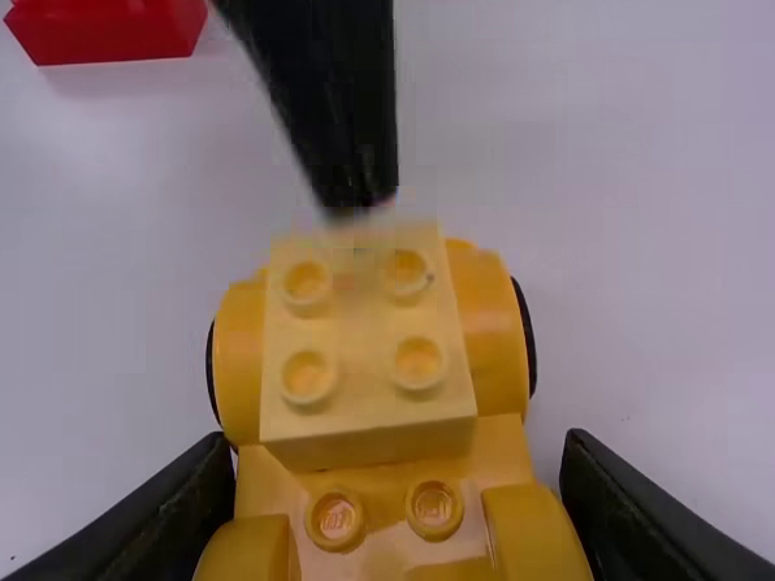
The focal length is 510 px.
Measured at the fingertips, my distance to the block at pixel (367, 385) is 1 inch.
